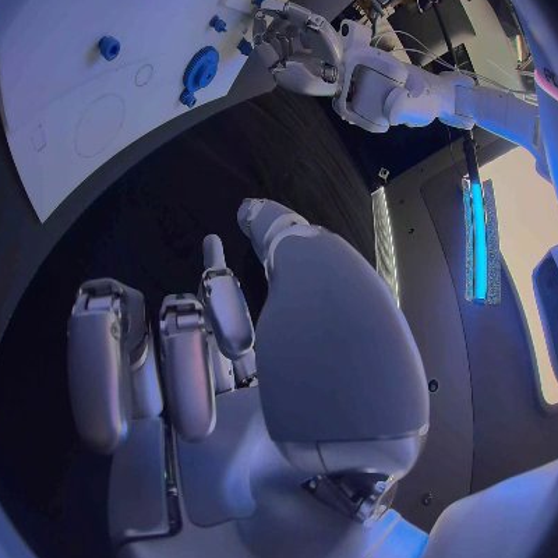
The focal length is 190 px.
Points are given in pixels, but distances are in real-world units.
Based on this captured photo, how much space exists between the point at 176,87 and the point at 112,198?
16.5cm

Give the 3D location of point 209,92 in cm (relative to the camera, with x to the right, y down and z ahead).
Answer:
(-12.3, -27.6, 26.7)

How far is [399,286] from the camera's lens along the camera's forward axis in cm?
177.8

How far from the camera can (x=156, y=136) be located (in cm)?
24.9

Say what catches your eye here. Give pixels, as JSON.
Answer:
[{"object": "board", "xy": [70, 96]}]

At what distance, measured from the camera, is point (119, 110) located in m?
0.120

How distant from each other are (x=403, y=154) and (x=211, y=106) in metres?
3.197

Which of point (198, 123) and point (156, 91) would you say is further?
point (198, 123)

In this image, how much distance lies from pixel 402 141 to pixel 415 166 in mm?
385

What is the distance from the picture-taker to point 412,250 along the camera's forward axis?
6.098 ft

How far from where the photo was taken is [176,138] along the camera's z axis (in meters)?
0.312

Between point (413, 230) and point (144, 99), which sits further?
point (413, 230)

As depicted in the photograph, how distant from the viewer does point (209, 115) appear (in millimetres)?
382

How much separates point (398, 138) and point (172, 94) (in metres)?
3.286

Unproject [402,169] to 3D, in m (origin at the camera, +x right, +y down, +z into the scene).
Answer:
(2.012, -1.397, 2.486)

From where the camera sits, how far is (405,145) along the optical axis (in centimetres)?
230.1

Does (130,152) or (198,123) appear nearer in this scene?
(130,152)

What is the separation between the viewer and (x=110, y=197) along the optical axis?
0.206m
